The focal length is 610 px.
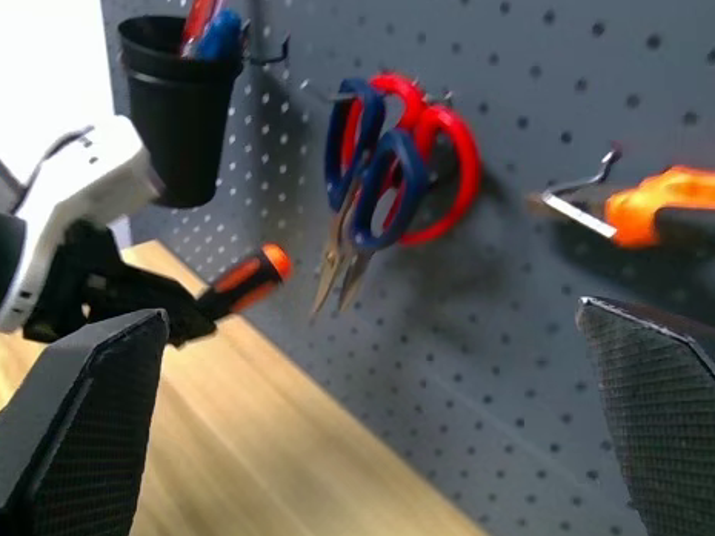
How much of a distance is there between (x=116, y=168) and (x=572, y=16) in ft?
0.718

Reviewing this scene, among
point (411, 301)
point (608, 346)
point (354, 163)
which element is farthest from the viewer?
point (411, 301)

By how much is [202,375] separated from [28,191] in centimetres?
26.5

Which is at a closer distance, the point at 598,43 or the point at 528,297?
the point at 598,43

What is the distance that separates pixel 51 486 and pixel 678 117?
27.7 centimetres

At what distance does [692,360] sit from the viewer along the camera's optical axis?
0.254 feet

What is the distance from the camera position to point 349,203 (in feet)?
1.213

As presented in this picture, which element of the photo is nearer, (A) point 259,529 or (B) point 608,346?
(B) point 608,346

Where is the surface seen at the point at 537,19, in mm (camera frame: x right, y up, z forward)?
(84, 117, 293)

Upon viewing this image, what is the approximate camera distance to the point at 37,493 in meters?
0.058

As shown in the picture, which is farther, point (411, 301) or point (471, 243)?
point (411, 301)

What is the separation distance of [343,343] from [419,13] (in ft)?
0.901

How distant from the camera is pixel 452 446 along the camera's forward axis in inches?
17.88

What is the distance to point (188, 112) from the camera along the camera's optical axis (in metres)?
0.399

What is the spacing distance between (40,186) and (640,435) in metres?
0.280

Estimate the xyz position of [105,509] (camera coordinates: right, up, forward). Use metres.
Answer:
(-0.031, -0.030, 0.072)

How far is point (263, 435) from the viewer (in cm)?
47.1

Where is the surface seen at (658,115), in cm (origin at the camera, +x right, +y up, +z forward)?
(12.9, 6.5, 26.9)

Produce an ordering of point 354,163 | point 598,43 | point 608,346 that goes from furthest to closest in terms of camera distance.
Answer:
1. point 354,163
2. point 598,43
3. point 608,346

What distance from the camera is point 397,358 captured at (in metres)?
0.468

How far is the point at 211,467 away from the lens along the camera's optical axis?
0.444 meters

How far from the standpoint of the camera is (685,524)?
78 mm

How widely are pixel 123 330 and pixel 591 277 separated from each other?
277 mm
